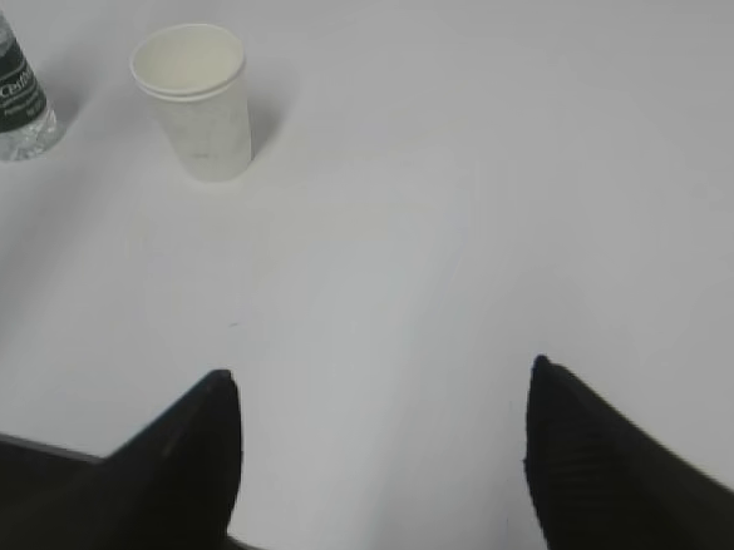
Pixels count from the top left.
Which gripper-frame move puts the fingers right at the cup?
(A) left by 114 mm; up by 14 mm; forward by 305 mm (B) right by 114 mm; up by 14 mm; forward by 305 mm
Answer:
A
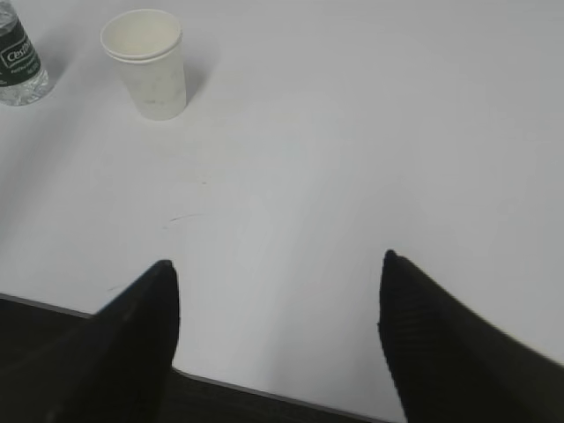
Which gripper-frame move puts the fingers right at the cup?
(A) left by 112 mm; up by 19 mm; forward by 307 mm (B) right by 112 mm; up by 19 mm; forward by 307 mm
Answer:
A
